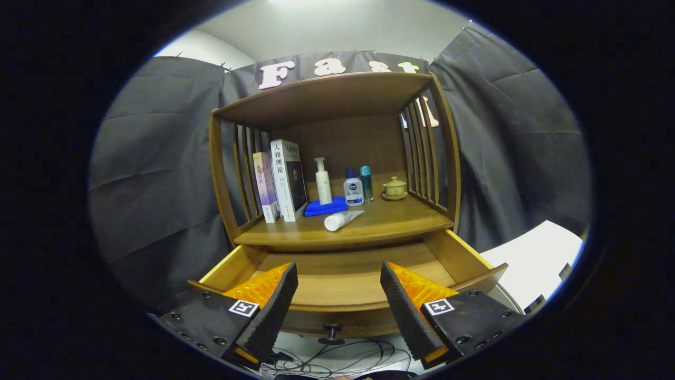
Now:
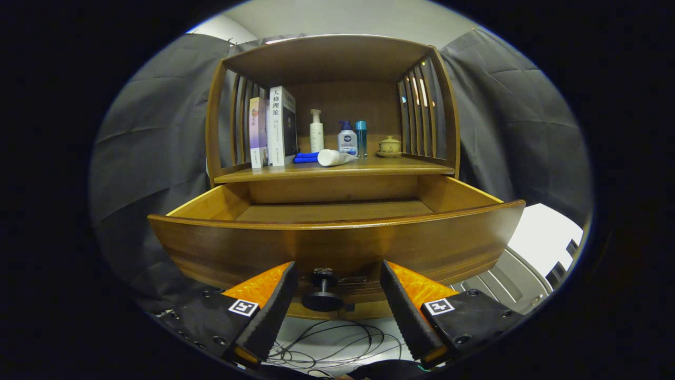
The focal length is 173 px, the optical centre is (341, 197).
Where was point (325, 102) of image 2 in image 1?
[328, 144]
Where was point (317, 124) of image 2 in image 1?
[322, 173]
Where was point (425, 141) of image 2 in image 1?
[428, 182]
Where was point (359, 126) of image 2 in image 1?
[364, 172]
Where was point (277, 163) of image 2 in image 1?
[288, 219]
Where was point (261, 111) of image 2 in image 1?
[265, 166]
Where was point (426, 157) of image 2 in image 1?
[429, 202]
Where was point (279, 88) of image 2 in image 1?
[279, 142]
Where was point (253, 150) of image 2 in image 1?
[264, 206]
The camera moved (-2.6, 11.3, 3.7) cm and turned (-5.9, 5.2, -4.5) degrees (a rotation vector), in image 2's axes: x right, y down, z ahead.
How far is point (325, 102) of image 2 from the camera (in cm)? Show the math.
Match in image 1: (328, 144)
Lens distortion: too large to triangulate
Estimated depth ≈ 57.4 cm
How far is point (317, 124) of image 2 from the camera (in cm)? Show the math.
Match in image 1: (322, 173)
Lens distortion: too large to triangulate
Estimated depth ≈ 50.8 cm
